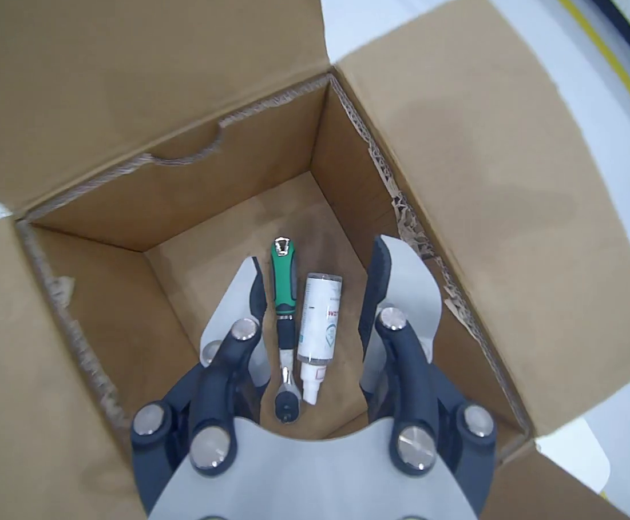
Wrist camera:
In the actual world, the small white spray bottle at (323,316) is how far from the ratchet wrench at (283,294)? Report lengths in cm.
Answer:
5.1 cm
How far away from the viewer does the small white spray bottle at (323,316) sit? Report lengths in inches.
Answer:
11.6 in
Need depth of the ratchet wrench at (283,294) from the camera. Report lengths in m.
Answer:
0.313 m
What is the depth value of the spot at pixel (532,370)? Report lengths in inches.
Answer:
7.3 in
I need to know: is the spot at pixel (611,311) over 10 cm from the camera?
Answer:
yes
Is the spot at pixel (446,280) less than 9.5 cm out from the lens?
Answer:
no
